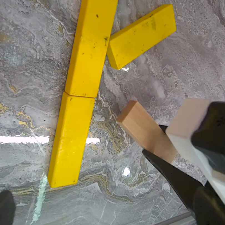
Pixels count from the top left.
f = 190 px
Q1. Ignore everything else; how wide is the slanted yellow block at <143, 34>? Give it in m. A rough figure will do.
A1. 0.03 m

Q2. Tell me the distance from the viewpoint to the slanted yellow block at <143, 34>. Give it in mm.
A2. 198 mm

